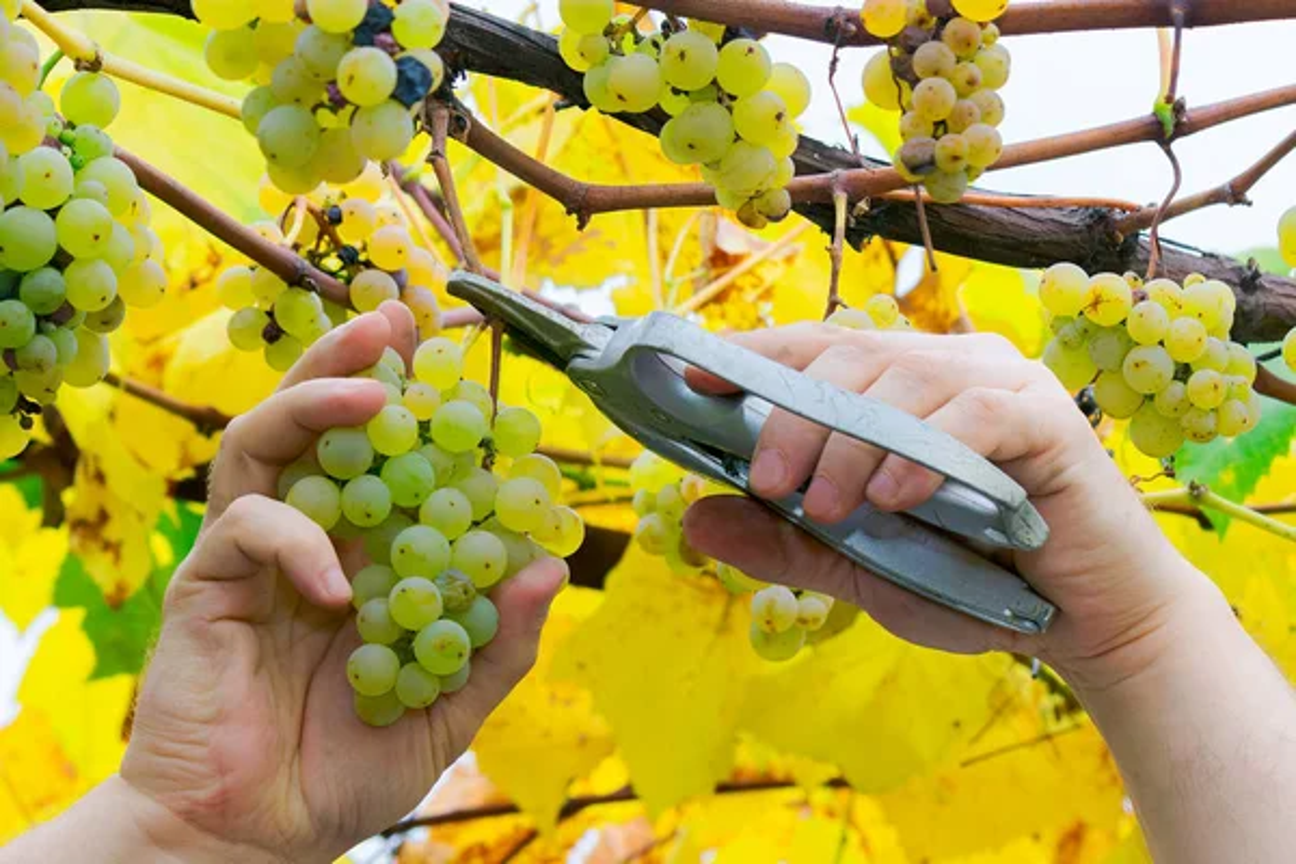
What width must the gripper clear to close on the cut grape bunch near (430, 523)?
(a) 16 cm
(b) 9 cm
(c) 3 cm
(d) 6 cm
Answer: (b) 9 cm
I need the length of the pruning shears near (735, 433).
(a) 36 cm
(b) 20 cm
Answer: (b) 20 cm
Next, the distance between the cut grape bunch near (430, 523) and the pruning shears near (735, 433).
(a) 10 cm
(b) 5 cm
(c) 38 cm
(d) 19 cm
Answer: (a) 10 cm
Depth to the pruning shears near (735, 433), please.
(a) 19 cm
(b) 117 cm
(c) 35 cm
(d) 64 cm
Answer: (d) 64 cm
